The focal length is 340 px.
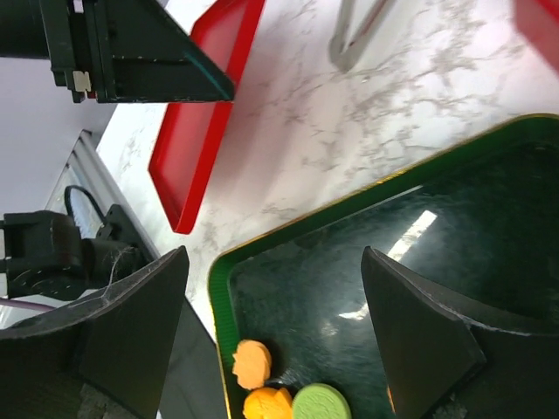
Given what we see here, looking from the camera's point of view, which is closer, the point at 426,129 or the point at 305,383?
the point at 426,129

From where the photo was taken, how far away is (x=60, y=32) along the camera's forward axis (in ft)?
0.52

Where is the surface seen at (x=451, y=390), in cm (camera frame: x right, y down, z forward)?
(3.8, 3.9, 7.3)

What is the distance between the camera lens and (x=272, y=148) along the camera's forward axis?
13.73 inches

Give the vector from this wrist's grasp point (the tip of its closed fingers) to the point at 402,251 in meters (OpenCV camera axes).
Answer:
(0.095, 0.010, 0.106)

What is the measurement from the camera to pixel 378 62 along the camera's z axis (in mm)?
292

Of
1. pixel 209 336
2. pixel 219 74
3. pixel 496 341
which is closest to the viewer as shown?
pixel 496 341

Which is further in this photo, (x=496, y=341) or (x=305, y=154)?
(x=305, y=154)

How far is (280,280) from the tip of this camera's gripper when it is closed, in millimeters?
173

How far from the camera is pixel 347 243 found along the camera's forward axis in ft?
0.93

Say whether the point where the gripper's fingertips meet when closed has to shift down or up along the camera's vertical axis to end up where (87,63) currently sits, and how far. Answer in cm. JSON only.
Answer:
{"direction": "up", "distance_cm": 9.9}

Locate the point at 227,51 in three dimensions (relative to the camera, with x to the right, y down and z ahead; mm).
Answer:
(-40, -127, 272)

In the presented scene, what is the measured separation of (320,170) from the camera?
31.1 cm

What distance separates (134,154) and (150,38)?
13.33 inches

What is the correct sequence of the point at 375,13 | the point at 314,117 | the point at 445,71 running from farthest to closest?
the point at 314,117
the point at 375,13
the point at 445,71

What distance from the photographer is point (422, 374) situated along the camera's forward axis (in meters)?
0.09

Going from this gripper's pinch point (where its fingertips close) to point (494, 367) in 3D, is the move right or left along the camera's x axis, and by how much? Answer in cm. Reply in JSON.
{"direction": "right", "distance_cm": 3.9}

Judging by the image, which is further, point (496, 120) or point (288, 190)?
point (288, 190)

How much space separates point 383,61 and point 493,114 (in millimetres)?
102

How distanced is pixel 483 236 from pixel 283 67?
0.817 feet

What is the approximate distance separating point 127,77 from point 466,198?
0.23 m

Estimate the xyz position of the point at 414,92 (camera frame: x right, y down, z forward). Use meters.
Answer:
(0.109, -0.093, 0.270)

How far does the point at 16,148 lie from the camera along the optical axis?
572 millimetres

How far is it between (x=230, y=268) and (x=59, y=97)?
0.46 metres

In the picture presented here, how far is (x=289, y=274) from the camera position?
311 millimetres

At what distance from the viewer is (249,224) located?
0.35m

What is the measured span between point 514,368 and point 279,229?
0.25 m
